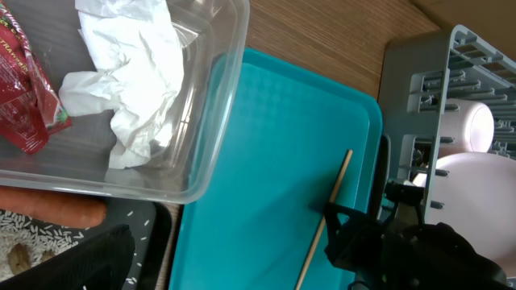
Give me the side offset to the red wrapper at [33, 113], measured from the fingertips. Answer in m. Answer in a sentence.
That's 0.186 m to the left.

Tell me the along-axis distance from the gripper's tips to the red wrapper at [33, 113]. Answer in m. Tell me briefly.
Roughly 0.133 m.

